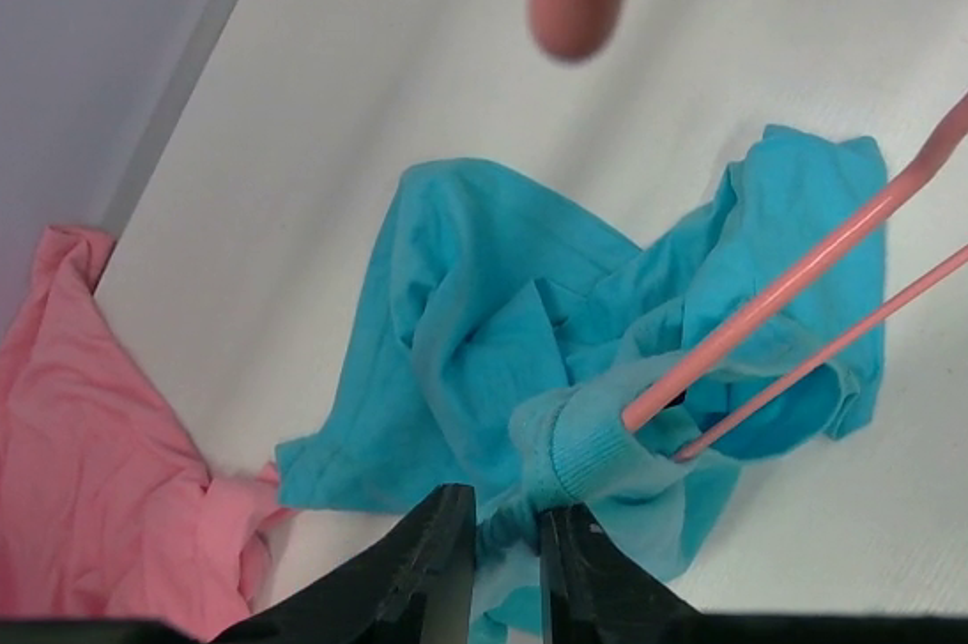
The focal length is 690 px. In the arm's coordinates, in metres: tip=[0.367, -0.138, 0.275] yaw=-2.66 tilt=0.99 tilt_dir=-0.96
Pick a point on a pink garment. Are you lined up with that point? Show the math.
Pink garment: at (105, 517)
Where the gripper would land if it went straight down: (507, 505)
Offset right in the image ≈ -0.332 m
Offset up in the image ≈ -0.017 m
Image right, in the arm's axes = (cos(yaw), sin(yaw)) = (cos(-2.66), sin(-2.66)) = (-0.886, -0.463)
Image up, in the arm's axes = (-sin(yaw), cos(yaw)) = (0.463, -0.886)
Move = offset right × image right + offset up × image up = -0.332 × (-0.886, -0.463) + (-0.017) × (0.463, -0.886) = (0.286, 0.169) m
New position = tip + move = (0.367, -0.138) + (0.286, 0.169) = (0.653, 0.031) m
Length of the move = √(0.286² + 0.169²) = 0.332 m
Lined up (within 0.02 m)? 0.332 ≥ 0.02, so no
